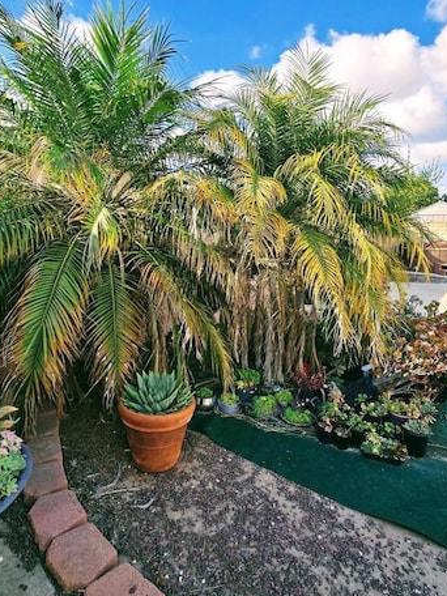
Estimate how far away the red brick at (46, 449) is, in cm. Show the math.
Opposite edges: (30, 452), (61, 445)
Physical size ≈ 20.8 cm
Apparent size = √((61 − 30)² + (452 − 445)²) = 32 px
Focal length ≈ 350 px
Distance = focal length × physical size / apparent size = 350 × 20.8 / 32 = 227.5 cm
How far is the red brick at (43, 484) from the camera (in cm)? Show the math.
Opposite edges: (23, 492), (66, 474)
Physical size ≈ 27.2 cm
Apparent size = √((66 − 23)² + (492 − 474)²) = 47 px
Distance = focal length × physical size / apparent size = 350 × 27.2 / 47 = 202.6 cm
